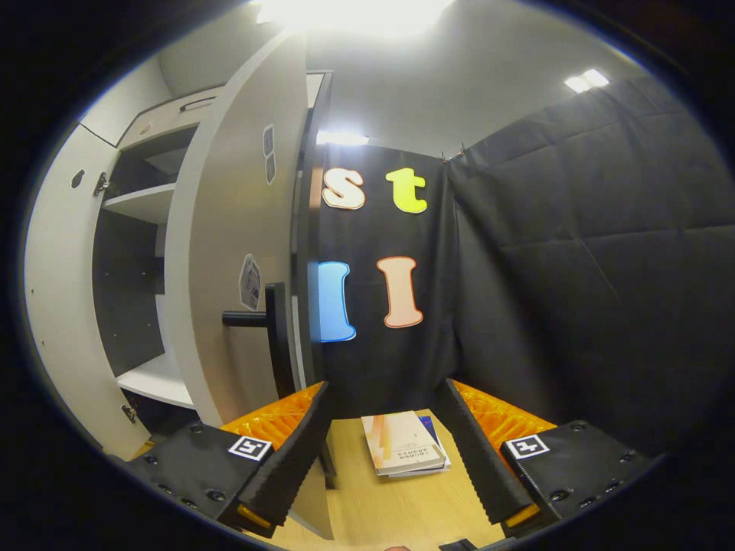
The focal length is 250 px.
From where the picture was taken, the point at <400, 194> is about 101.5 cm away.
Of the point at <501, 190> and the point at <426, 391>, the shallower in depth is the point at <501, 190>.
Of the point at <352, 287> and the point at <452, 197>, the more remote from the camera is the point at <452, 197>.
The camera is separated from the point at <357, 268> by 87.7 cm.
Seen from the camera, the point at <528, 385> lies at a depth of 60.9 cm.
